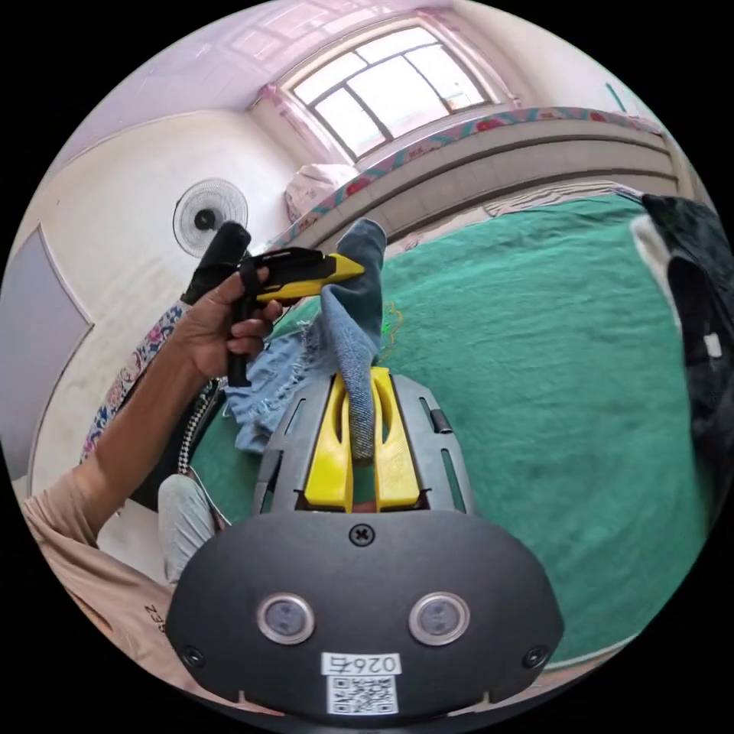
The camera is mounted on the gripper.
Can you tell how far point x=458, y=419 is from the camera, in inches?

15.2 inches

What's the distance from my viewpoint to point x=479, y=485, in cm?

29.0 centimetres

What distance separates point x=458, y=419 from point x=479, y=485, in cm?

13.3 centimetres

